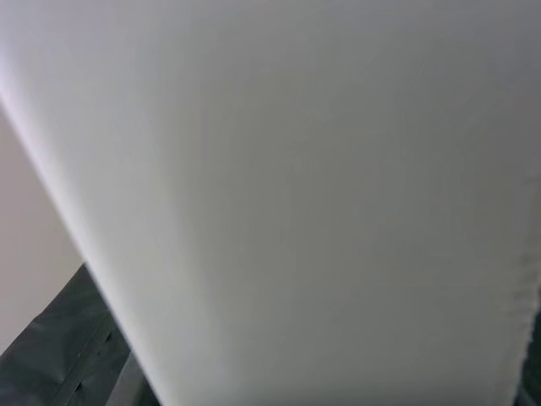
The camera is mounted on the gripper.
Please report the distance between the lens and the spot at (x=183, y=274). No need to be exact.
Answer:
4 centimeters
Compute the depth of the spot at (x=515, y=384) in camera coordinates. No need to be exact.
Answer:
5 centimeters
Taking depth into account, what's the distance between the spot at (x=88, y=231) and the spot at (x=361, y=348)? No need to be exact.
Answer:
4 centimeters
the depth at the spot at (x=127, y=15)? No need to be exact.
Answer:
3 centimeters
